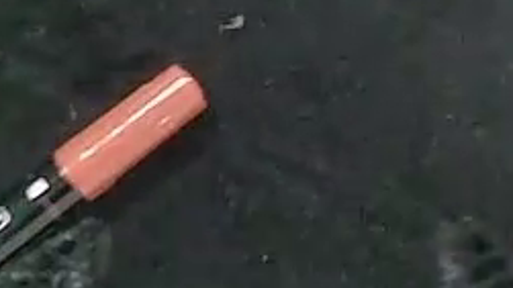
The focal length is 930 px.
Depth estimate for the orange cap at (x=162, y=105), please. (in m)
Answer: The camera is 0.153 metres from the orange cap at (x=162, y=105).
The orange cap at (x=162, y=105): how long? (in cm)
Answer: My estimate is 2.7 centimetres.
